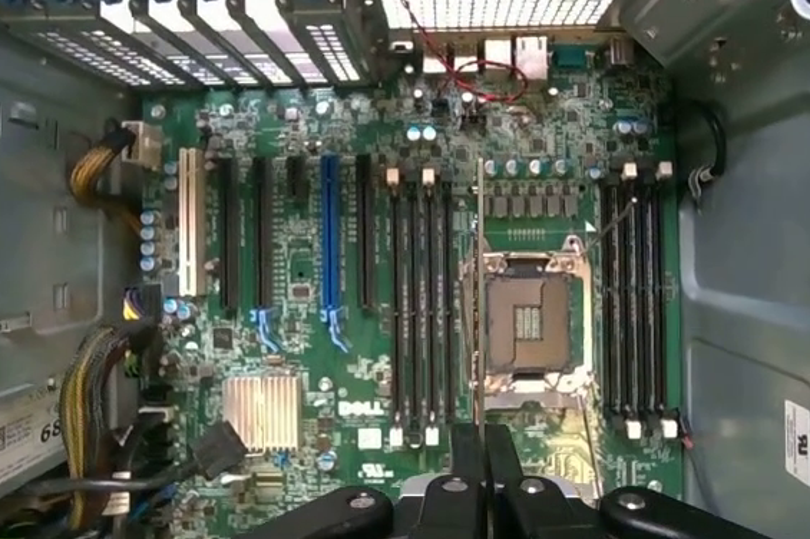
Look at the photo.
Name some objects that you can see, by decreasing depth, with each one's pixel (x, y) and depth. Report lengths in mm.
1. black memory slot: [413, 222]; 338 mm
2. black memory slot: [430, 267]; 337 mm
3. black memory slot: [448, 271]; 337 mm
4. metal CPU socket: [528, 307]; 336 mm
5. black memory slot: [397, 371]; 335 mm
6. black memory slot: [364, 191]; 335 mm
7. black memory slot: [612, 351]; 334 mm
8. black memory slot: [263, 169]; 334 mm
9. black memory slot: [622, 241]; 334 mm
10. blue expansion slot: [330, 164]; 333 mm
11. black memory slot: [230, 222]; 332 mm
12. black memory slot: [640, 287]; 332 mm
13. black memory slot: [657, 313]; 332 mm
14. black cable connector: [220, 449]; 284 mm
15. black cable connector: [116, 141]; 283 mm
16. yellow black cable bundle: [85, 178]; 273 mm
17. yellow black cable bundle: [88, 440]; 258 mm

